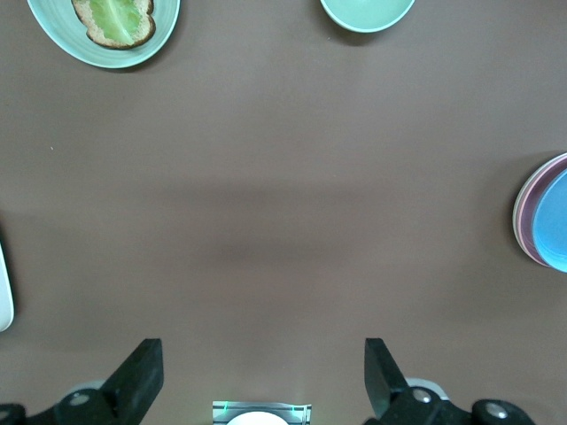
From the lens, the surface at (243,187) is about 547 millimeters away.
The distance from the camera to the surface at (105,109) is 507 millimeters.
The depth at the surface at (68,212) is 553 millimeters.
As the crow flies, the surface at (346,237) to the surface at (502,91) is 324 millimeters.
